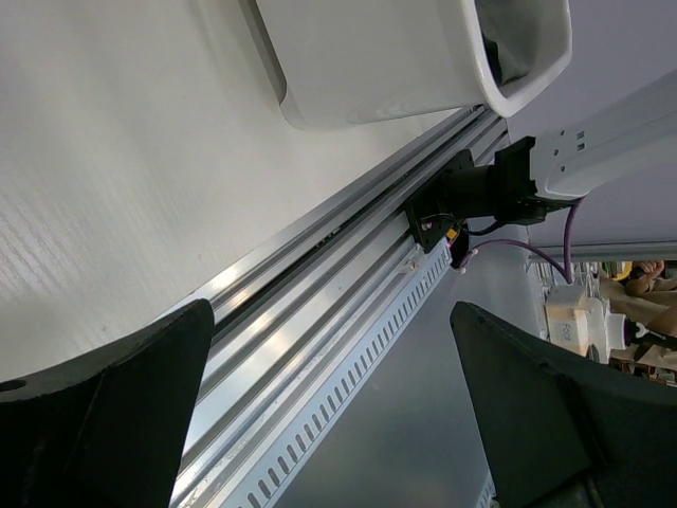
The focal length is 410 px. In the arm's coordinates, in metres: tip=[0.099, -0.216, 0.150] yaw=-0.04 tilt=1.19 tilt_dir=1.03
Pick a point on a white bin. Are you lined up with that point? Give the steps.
White bin: at (363, 60)
Where the gripper would land if lowered straight down: (148, 301)
Offset right in the picture ≈ 0.078 m
Offset up in the picture ≈ 0.148 m
Picture right, in the arm's axes = (cos(yaw), sin(yaw)) = (cos(-0.04), sin(-0.04)) = (0.999, -0.040)
Picture up, in the arm's axes = (-sin(yaw), cos(yaw)) = (0.040, 0.999)
Move = offset right × picture right + offset up × picture up = 0.078 × (0.999, -0.040) + 0.148 × (0.040, 0.999) = (0.084, 0.145) m
Target = tip + move = (0.099, -0.216) + (0.084, 0.145) = (0.183, -0.071) m
Distance to move = √(0.084² + 0.145²) = 0.168 m
Lined up (within 0.02 m)? 0.168 ≥ 0.02, so no
